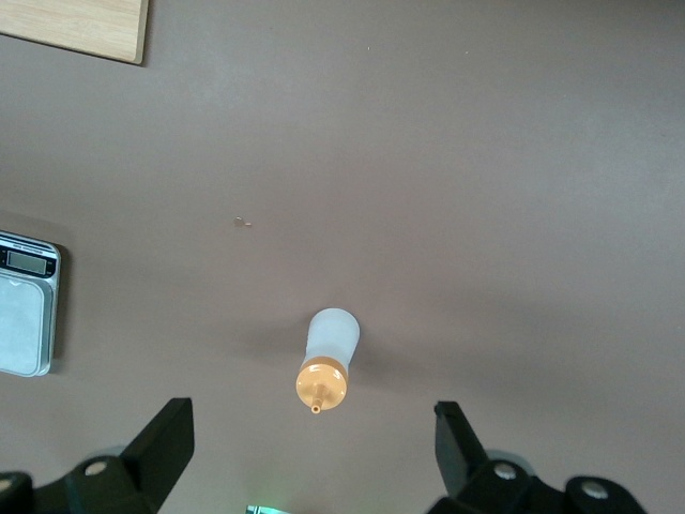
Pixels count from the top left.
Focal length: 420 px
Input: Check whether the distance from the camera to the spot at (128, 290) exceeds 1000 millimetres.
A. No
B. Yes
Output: A
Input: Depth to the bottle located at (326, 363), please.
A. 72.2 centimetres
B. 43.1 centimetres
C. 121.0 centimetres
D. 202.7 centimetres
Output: B
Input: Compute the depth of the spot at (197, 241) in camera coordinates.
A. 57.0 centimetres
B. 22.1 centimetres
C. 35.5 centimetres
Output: A
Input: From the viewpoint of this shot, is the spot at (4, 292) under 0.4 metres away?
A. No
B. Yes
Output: A
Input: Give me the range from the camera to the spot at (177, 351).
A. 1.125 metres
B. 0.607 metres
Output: B
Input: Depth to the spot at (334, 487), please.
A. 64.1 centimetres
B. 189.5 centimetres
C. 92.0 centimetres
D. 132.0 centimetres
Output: A
